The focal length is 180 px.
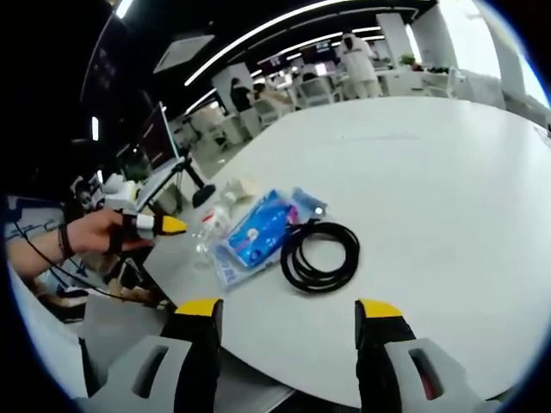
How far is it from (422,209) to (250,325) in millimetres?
308

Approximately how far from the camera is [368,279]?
0.199 meters

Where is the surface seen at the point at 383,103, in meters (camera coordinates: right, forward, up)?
(0.475, 0.658, 0.532)

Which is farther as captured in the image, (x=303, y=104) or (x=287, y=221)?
(x=303, y=104)

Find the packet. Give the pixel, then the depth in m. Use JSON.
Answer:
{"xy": [256, 232], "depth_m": 0.307}

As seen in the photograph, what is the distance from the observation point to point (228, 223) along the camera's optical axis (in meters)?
0.386

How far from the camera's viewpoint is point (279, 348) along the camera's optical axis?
17.6 centimetres

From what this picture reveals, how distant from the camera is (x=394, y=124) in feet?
1.523

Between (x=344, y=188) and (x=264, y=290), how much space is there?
236 millimetres

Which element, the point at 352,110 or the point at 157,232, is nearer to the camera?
the point at 157,232

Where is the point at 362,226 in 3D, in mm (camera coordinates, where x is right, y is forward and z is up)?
(119, 259, -18)

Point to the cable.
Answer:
(320,254)

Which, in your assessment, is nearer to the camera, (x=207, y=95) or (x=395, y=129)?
(x=395, y=129)

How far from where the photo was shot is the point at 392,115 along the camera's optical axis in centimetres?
52.2

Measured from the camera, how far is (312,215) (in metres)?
0.279

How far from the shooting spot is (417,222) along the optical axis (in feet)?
0.715

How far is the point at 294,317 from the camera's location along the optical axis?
7.89 inches

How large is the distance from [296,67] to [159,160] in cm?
336.9

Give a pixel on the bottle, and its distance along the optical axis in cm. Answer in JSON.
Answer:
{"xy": [211, 229], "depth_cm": 35.1}

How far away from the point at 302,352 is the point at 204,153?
4834 mm
